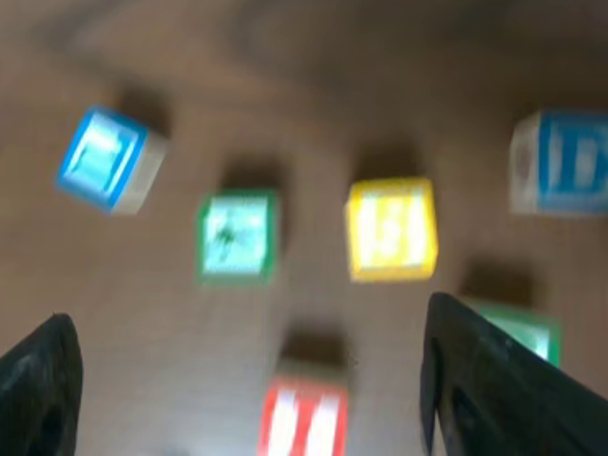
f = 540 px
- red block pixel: (300, 420)
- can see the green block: Yes
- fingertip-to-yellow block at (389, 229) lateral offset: 56 mm to the right
